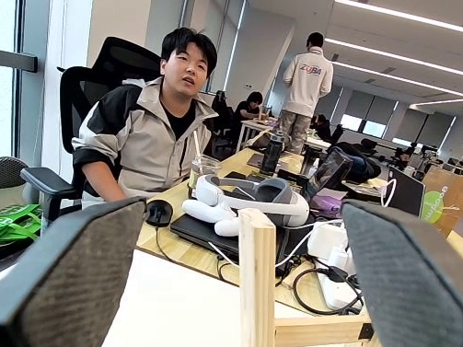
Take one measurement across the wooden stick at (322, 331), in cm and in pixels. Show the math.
Real size: about 2.5 cm
Edges: (322, 317), (323, 344)
Apparent size = sqrt((323 - 322)^2 + (344 - 317)^2) = 27 px
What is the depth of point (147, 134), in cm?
98.7
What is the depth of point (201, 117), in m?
1.096
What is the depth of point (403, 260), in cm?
6.5
